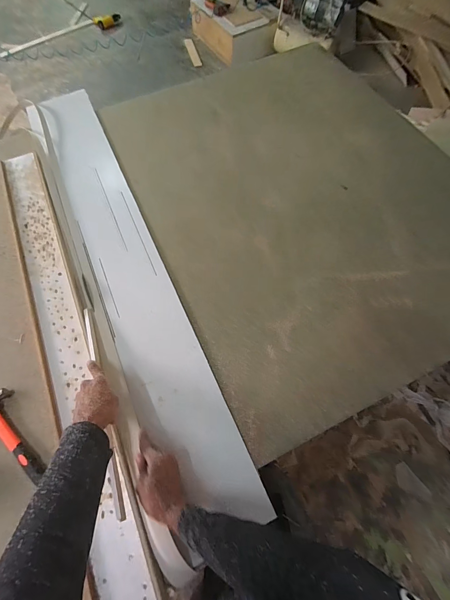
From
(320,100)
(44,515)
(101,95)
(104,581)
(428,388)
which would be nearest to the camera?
(44,515)

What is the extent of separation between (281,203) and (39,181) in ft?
2.33

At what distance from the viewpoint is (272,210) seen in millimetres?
769

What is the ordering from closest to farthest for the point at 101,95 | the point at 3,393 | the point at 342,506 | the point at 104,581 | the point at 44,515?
the point at 44,515 → the point at 104,581 → the point at 3,393 → the point at 342,506 → the point at 101,95

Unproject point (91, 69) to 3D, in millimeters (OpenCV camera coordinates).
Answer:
(-1020, -1759, 2093)

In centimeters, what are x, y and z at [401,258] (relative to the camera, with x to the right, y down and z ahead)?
(45.6, -10.7, 70.8)

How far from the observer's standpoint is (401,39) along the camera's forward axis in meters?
1.81

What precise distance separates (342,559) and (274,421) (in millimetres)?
256

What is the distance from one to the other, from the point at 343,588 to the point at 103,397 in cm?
41.3

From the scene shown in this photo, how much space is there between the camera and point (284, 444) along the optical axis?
0.56 m

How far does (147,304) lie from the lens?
0.67 metres

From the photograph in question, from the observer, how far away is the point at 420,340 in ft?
1.98

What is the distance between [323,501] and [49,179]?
150.8cm

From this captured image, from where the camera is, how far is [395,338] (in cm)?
61.7

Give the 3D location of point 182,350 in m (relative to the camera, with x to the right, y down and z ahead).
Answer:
(-0.095, 0.113, 0.613)

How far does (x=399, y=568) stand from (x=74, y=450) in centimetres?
131.0

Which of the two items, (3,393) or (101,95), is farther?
(101,95)

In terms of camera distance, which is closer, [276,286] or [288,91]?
[276,286]

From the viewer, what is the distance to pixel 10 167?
0.82 metres

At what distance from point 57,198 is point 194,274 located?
0.46 metres

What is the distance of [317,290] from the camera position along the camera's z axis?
0.67 metres

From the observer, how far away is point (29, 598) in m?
0.24

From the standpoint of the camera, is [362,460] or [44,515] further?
[362,460]
